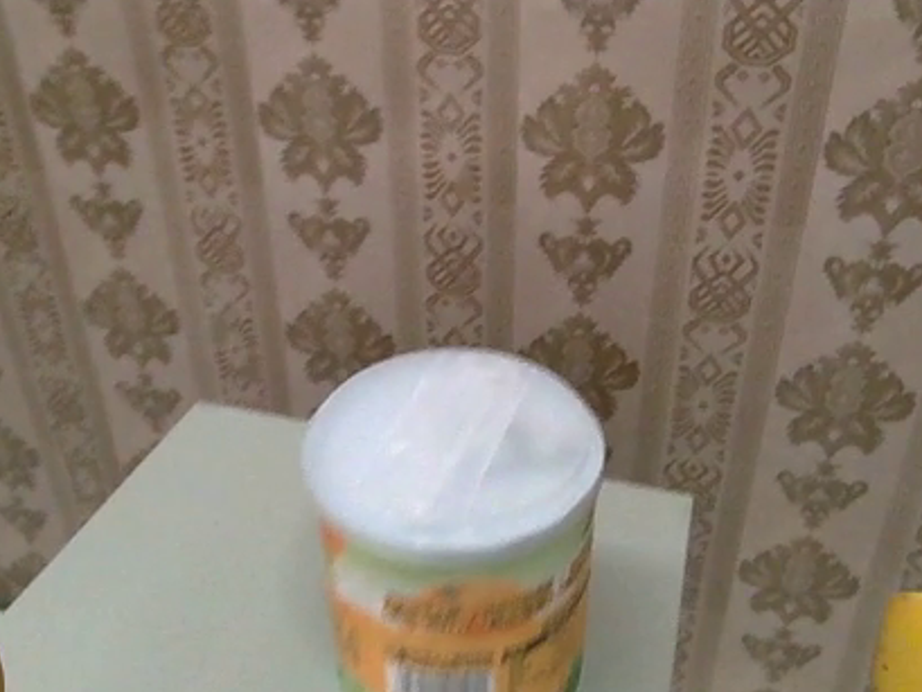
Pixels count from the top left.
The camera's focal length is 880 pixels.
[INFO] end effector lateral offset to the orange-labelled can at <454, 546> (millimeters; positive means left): -6
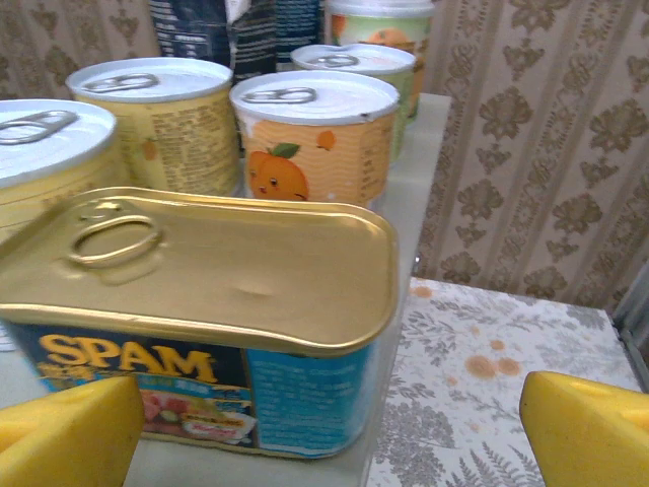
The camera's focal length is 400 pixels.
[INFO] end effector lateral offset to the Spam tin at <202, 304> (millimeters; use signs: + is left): 29
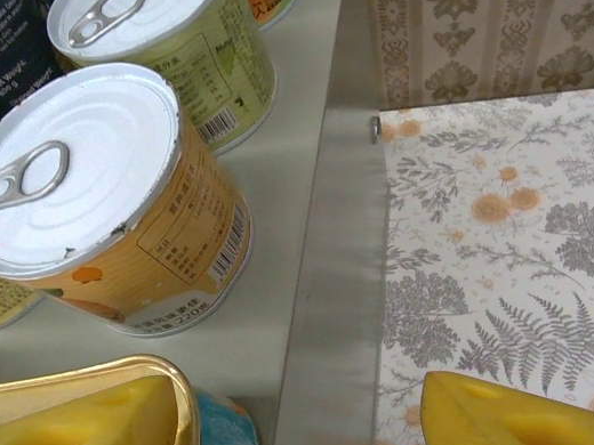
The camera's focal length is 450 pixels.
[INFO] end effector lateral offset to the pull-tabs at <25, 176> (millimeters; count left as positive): 81
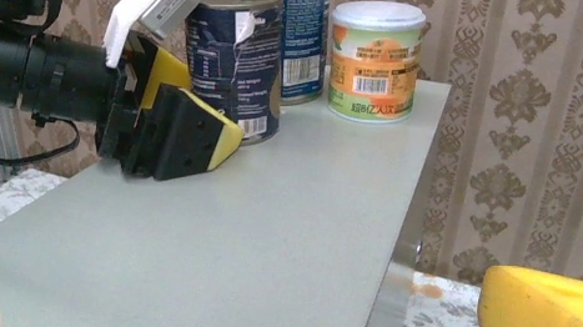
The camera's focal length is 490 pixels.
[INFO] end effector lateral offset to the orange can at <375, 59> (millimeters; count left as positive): -115
